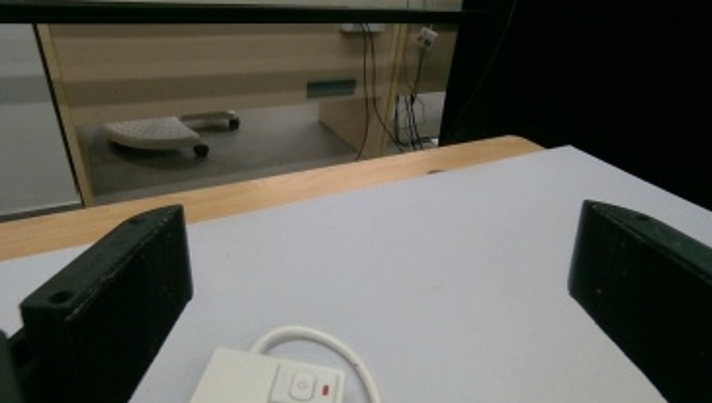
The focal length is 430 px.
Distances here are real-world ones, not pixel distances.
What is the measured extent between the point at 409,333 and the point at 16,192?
144.7 cm

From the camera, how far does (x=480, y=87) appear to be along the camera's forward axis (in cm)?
149.4

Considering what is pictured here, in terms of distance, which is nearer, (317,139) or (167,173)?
(167,173)

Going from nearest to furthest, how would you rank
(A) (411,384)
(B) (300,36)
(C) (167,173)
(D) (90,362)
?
(D) (90,362) → (A) (411,384) → (B) (300,36) → (C) (167,173)

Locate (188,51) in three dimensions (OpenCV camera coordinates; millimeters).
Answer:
(-541, -485, 1338)

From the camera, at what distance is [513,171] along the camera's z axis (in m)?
0.60

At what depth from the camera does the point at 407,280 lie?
1.254ft

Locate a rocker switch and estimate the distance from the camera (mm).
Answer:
[306,390], 248 mm

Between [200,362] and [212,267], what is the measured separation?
99mm

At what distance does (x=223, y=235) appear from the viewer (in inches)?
15.92

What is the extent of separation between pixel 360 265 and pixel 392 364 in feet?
0.35

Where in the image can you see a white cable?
(351, 358)

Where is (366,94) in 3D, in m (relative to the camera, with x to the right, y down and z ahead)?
(0.044, -0.446, 1.776)

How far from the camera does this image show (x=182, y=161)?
5.997 ft

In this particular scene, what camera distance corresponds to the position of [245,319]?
0.32 m

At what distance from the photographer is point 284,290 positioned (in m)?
0.35

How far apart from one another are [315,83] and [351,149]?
53.1 centimetres

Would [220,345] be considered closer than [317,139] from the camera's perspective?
Yes

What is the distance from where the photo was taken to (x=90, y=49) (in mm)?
1197
